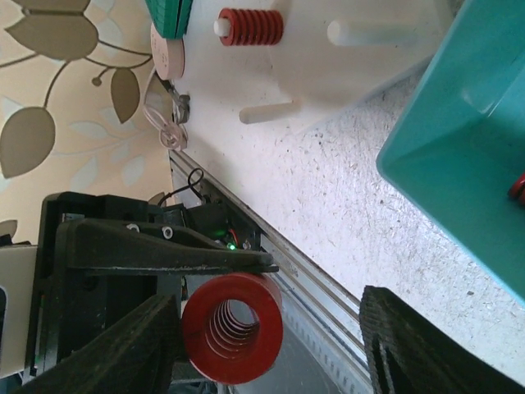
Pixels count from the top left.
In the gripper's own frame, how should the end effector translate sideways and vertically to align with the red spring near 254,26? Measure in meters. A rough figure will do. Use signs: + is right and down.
(-0.01, -0.08)
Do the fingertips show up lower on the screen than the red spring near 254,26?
yes
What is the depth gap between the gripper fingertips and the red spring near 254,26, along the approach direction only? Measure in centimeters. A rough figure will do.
24
